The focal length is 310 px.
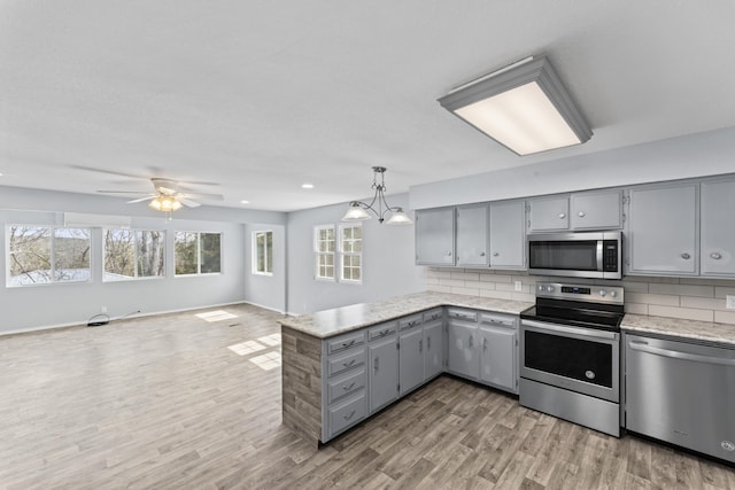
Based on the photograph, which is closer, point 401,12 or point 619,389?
point 401,12

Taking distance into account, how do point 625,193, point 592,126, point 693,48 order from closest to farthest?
1. point 693,48
2. point 592,126
3. point 625,193

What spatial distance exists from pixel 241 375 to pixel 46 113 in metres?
3.16

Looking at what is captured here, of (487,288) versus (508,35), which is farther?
(487,288)

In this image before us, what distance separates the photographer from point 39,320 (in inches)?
237

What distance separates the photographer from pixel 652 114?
2.14 metres

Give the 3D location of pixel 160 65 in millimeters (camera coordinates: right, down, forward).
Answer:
(-1015, -877, 1531)

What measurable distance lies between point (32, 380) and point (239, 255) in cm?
536

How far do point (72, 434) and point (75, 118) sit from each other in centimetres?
260

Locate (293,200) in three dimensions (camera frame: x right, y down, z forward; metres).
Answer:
(-1.34, -0.81, 5.66)

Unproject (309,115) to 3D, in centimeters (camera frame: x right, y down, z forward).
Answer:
(-39, -87, 211)

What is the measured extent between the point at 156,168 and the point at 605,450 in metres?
4.91

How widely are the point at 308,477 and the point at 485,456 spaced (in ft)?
4.34

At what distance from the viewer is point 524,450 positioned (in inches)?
96.2

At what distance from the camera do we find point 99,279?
670cm

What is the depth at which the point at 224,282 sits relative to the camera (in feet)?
28.4

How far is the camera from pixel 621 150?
2.83 meters

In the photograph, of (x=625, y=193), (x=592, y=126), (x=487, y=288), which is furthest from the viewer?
(x=487, y=288)

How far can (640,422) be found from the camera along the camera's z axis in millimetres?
2529

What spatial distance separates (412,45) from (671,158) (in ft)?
8.66

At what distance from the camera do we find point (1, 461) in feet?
7.61

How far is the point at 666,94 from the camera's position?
6.13ft

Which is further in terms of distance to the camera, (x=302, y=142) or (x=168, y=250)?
(x=168, y=250)
